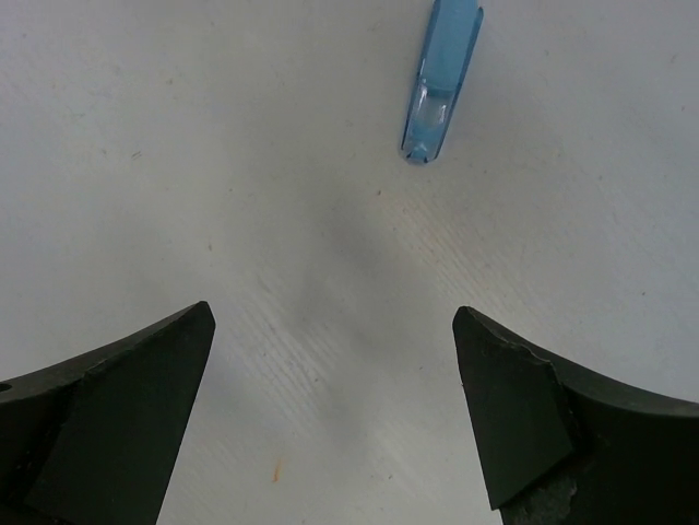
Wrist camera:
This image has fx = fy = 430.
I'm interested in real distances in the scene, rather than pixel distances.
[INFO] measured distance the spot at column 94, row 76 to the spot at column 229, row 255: 13 cm
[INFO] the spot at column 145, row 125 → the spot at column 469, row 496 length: 28 cm
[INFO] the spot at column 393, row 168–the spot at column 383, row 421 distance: 14 cm
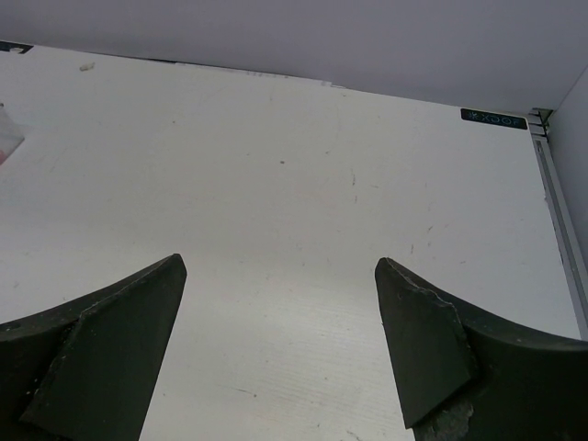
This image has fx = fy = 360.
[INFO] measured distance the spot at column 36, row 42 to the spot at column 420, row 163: 85 cm
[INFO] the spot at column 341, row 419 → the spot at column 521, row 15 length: 62 cm
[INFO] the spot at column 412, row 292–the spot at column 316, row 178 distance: 43 cm
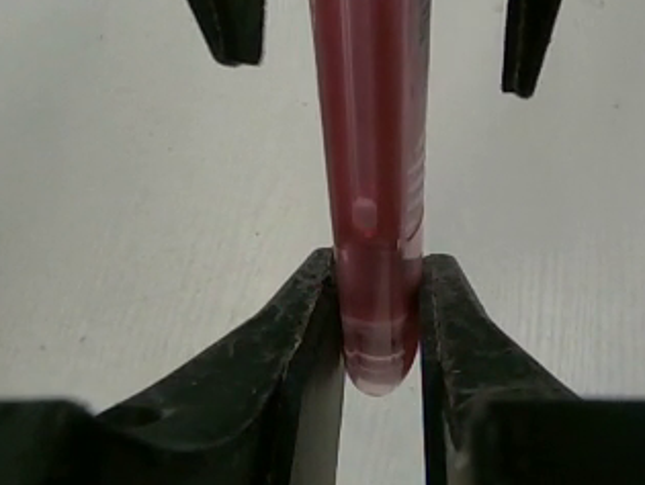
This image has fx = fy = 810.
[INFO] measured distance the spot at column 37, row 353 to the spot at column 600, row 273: 24 cm
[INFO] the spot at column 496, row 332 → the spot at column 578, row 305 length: 26 cm
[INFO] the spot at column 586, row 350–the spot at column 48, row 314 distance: 22 cm
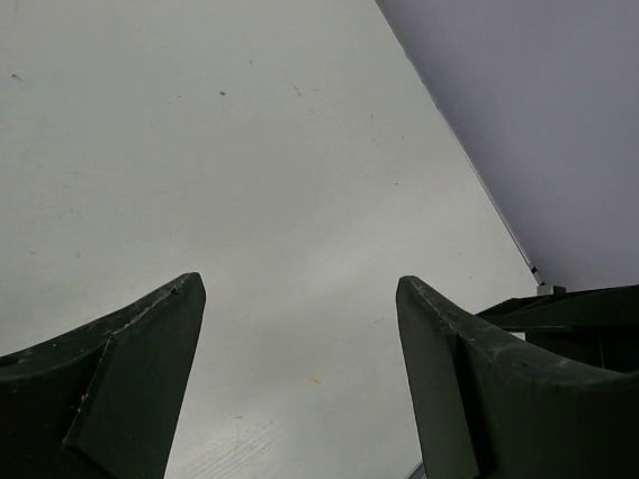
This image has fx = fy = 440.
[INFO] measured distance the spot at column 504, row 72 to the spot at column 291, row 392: 60 cm
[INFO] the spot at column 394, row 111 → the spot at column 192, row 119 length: 33 cm
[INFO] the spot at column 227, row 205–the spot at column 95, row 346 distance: 40 cm
